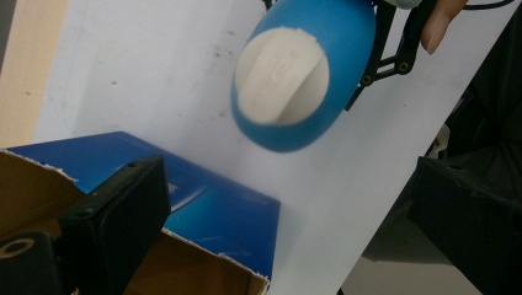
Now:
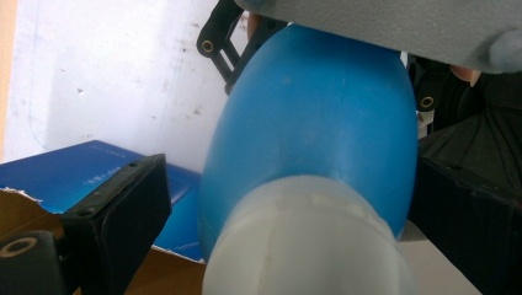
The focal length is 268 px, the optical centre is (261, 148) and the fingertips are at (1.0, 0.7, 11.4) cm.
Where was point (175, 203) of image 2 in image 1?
[195, 198]
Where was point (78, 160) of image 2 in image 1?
[106, 148]
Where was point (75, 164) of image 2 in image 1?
[104, 151]
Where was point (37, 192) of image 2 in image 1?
[74, 172]
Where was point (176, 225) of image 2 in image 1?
[196, 218]
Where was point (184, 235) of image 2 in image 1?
[204, 228]
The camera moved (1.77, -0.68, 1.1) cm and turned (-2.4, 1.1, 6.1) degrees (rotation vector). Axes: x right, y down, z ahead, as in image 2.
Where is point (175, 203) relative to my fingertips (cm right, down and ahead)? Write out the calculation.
In image 1: (195, 198)
Lens distortion: small
Without the rotation = (195, 198) rotated by (2.4, -1.1, -6.1) degrees = (195, 194)
Disparity in x = 195 - 175 = 20 px
Pixels from centre = 195 - 261 = -66 px
Depth = (focal length * move right - pixels from centre * move ahead) / disparity = (268 * 1.77 - (-66) * 1.1) / 20 = (474.36 - (-72.6)) / 20 = 546.96 / 20 = 27.3 cm
Right of the camera = (x - centre x) * depth / focal length = (175 - 261) * 27.3 / 268 = -8.8 cm
Down from the camera = (y - centre y) * depth / focal length = (203 - 148) * 27.3 / 268 = 5.6 cm
From the fingertips = (right, down, depth) - fingertips = (-8.8, 5.6, 27.3) - (1.0, 0.7, 11.4) = (-9.8, 4.9, 15.9) cm
Between the fingers? no
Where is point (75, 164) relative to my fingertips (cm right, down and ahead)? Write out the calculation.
In image 1: (104, 151)
Lens distortion: small
Without the rotation = (104, 151) rotated by (2.4, -1.1, -6.1) degrees = (98, 157)
Disparity in x = 98 - 75 = 23 px
Pixels from centre = 98 - 261 = -163 px
Depth = (focal length * move right - pixels from centre * move ahead) / disparity = (268 * 1.77 - (-163) * 1.1) / 23 = (474.36 - (-179.3)) / 23 = 653.66 / 23 = 28.4 cm
Right of the camera ~ -19.9 cm
Down from the camera ~ 1.7 cm
From the fingertips = (right, down, depth) - fingertips = (-19.9, 1.7, 28.4) - (1.0, 0.7, 11.4) = (-20.9, 1.0, 17.0) cm
Between the fingers? no
